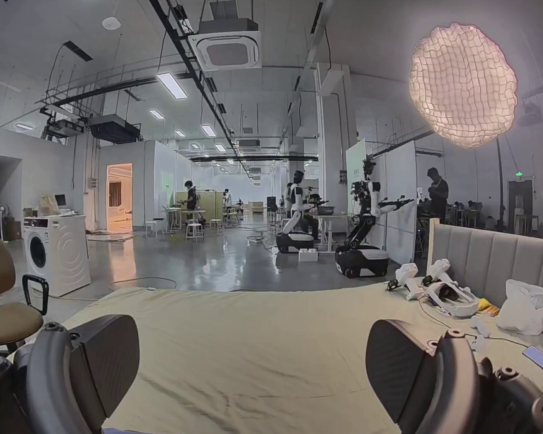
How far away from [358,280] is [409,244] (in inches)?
36.09

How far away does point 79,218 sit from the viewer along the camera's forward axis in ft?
6.69

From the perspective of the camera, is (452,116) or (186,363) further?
(452,116)

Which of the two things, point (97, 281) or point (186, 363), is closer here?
point (186, 363)

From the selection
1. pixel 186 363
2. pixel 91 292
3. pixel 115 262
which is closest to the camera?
pixel 186 363

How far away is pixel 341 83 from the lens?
617.3 centimetres

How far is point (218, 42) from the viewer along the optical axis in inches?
105.42

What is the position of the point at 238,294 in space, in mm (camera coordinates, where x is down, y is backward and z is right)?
(426, -1232, -176)

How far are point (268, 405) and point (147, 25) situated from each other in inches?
255.48

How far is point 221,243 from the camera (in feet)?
17.81

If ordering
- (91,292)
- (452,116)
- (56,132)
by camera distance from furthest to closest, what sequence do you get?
(56,132) > (91,292) > (452,116)

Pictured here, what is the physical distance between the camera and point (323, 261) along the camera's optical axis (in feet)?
12.43

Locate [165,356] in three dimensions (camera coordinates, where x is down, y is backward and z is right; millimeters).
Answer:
(457, -625, -338)

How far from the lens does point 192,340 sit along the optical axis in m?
0.75

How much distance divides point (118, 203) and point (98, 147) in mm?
2074

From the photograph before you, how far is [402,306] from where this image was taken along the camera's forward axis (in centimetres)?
98.4

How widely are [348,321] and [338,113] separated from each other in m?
6.56

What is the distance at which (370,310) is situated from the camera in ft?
3.25

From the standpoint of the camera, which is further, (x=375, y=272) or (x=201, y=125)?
(x=201, y=125)

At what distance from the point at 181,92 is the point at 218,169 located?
3.56m

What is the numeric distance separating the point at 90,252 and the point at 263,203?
5319mm

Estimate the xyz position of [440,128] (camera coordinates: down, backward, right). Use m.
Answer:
(-0.633, -1.349, 1.236)

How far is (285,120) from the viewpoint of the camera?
7.89 metres
